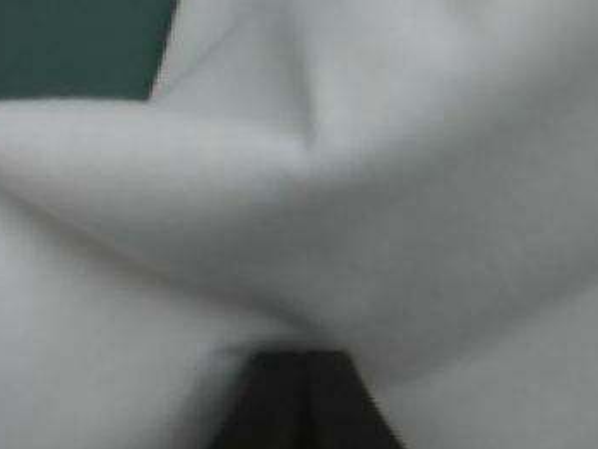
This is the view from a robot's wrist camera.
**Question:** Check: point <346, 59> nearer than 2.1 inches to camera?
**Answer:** No

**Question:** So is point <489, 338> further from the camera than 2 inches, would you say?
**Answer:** Yes

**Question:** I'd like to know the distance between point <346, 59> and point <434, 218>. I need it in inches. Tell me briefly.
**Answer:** Estimated: 1.0 inches.

